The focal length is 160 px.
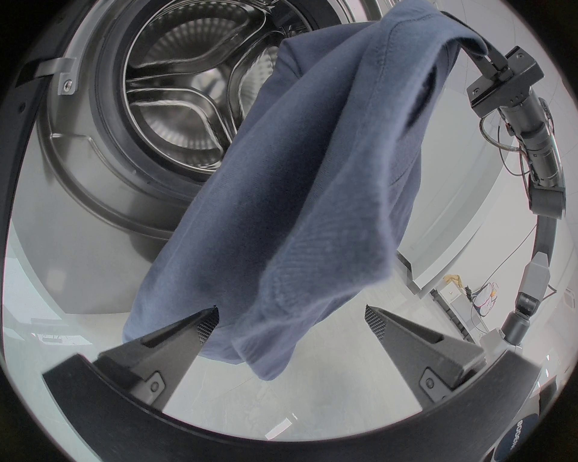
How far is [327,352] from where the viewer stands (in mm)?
424

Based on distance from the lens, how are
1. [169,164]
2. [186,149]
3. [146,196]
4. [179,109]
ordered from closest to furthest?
[146,196], [169,164], [179,109], [186,149]

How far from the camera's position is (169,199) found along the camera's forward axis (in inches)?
6.20

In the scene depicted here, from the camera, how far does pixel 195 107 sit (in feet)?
0.945

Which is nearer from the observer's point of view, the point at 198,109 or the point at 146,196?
the point at 146,196

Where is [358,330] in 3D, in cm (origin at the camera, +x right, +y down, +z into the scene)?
(30.5, 43.3, 57.4)

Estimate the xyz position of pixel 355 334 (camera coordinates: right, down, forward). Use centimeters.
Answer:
(28.2, 43.2, 54.9)

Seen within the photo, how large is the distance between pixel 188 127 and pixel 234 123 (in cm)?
12.7

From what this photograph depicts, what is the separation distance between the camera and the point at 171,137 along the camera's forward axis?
0.985 feet

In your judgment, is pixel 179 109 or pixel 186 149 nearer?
pixel 179 109

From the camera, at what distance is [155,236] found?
0.556 ft

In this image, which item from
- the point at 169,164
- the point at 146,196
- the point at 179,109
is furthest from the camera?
the point at 179,109

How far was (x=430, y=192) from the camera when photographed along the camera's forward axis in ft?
5.593

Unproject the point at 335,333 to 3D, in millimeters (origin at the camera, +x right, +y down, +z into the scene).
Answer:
(177, 385, 509)

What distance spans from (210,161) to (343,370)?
77.9 cm

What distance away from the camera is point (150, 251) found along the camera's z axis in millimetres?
176

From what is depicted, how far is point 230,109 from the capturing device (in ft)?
1.105

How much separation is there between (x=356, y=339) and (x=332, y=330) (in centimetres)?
13.2

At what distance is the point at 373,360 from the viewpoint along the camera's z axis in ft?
1.520

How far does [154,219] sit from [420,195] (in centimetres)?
265.9

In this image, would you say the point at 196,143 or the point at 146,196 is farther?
the point at 196,143

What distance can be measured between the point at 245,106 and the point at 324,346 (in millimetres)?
775

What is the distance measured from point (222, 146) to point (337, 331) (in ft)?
2.464
